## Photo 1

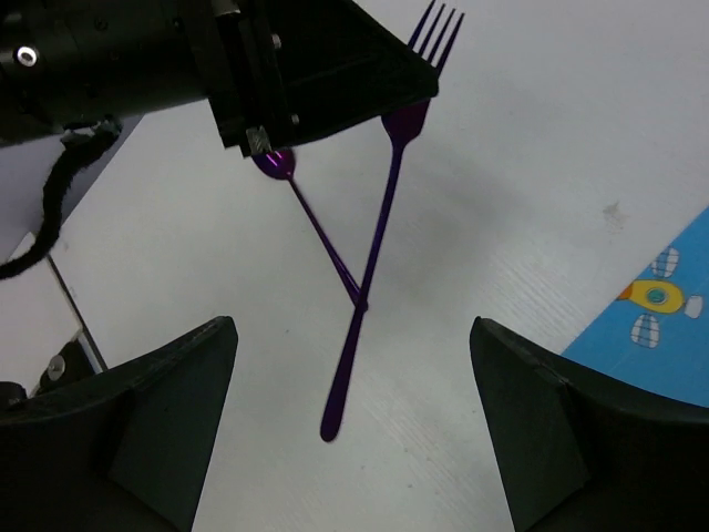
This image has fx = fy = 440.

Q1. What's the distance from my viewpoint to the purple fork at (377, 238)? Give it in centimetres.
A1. ~37.2 centimetres

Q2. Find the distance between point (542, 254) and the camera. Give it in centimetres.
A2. ~31.5 centimetres

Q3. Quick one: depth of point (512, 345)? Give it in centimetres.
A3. ~11.1 centimetres

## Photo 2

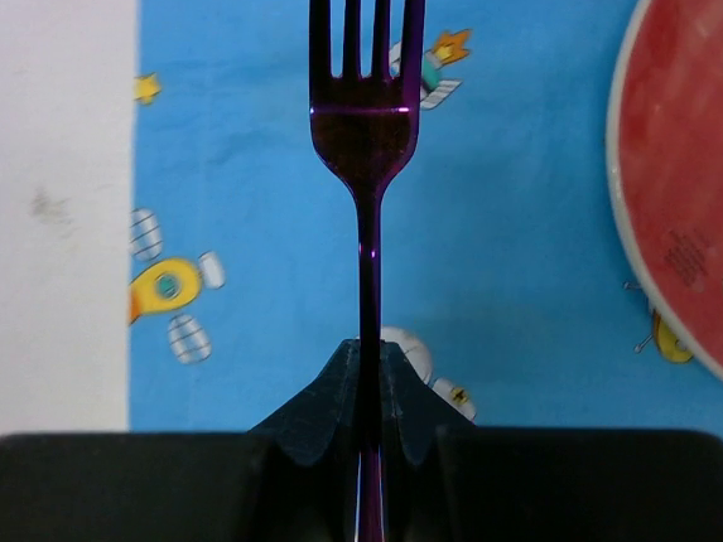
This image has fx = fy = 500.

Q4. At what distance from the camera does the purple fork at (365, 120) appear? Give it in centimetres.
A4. ~12.2 centimetres

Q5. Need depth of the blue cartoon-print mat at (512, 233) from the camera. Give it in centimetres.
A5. ~18.9 centimetres

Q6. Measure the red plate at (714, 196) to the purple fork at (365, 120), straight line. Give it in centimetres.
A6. ~13.3 centimetres

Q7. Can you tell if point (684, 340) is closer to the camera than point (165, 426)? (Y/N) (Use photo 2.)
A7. Y

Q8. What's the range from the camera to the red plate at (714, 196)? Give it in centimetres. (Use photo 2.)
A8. ~17.1 centimetres

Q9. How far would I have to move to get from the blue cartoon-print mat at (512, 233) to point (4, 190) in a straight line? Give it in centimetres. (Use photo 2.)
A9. ~21.0 centimetres

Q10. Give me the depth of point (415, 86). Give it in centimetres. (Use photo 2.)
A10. ~12.2 centimetres

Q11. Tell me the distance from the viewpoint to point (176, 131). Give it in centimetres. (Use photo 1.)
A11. ~50.8 centimetres

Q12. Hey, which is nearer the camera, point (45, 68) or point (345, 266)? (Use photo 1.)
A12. point (45, 68)

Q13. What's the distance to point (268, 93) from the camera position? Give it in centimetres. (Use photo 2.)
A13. ~19.4 centimetres

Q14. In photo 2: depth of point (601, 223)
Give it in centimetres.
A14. ~18.5 centimetres

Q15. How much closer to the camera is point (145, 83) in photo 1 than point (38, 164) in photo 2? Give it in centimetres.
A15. 5.9 centimetres

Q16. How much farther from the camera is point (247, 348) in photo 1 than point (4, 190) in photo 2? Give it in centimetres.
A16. 19.6 centimetres

